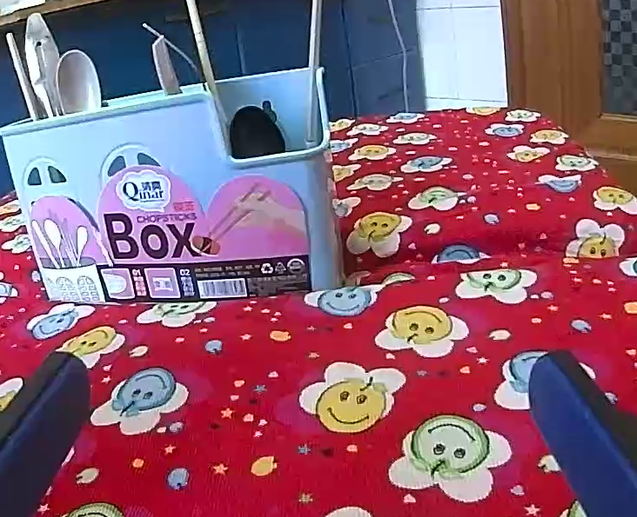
how far the red smiley-flower tablecloth at pixel 392,381 from the dark rounded utensil at pixel 256,129
I need it in cm.
=> 16.5cm
Please determine whether the dark rounded utensil at pixel 256,129 is closer to the camera than the red smiley-flower tablecloth at pixel 392,381.
=> no
The spot at pixel 226,235 is how far from the camera, in cm?
=> 27.0cm
Camera distance of the spot at pixel 437,424, in cm?
=> 17.9cm
Give the depth of the spot at pixel 251,160 relative to the camera. I need it in cm.
=> 25.2cm
